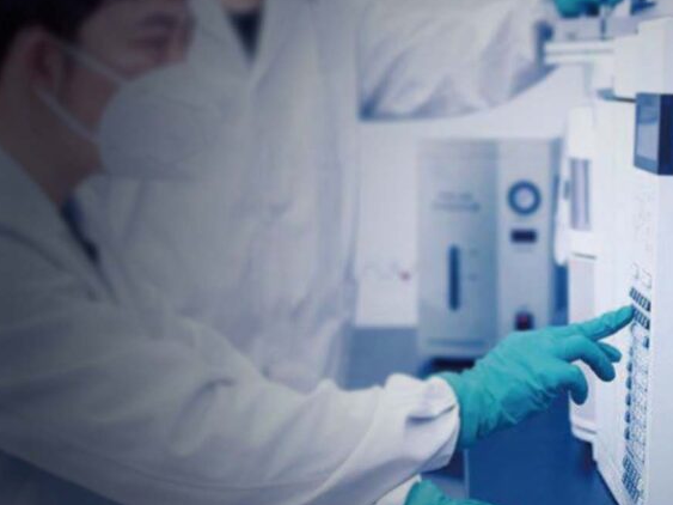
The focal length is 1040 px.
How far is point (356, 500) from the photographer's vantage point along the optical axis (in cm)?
130

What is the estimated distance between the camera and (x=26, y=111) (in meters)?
1.39

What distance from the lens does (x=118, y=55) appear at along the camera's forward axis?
142cm

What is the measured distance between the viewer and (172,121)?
150 cm

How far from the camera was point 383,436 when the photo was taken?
1261mm

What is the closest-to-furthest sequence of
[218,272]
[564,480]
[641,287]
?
[641,287], [564,480], [218,272]

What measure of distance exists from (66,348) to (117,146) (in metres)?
0.32

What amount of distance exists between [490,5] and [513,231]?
0.37 meters

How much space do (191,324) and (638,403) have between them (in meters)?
0.66

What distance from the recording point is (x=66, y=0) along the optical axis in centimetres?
139

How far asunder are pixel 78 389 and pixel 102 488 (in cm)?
13

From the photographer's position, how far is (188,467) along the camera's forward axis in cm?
126

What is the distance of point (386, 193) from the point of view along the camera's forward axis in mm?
1752

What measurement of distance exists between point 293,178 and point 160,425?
55cm

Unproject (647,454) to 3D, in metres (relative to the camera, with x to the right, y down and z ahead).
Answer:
(0.34, 0.22, 1.13)

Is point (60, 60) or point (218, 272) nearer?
point (60, 60)

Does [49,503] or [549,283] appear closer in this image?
[49,503]

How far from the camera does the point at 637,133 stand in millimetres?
1173

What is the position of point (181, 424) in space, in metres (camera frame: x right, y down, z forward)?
(-0.18, 0.20, 1.26)

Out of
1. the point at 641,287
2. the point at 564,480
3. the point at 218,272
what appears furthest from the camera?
the point at 218,272

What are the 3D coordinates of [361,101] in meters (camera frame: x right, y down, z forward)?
(0.04, -0.25, 1.72)

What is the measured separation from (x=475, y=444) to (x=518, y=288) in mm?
311

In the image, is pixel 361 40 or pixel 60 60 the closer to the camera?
pixel 60 60
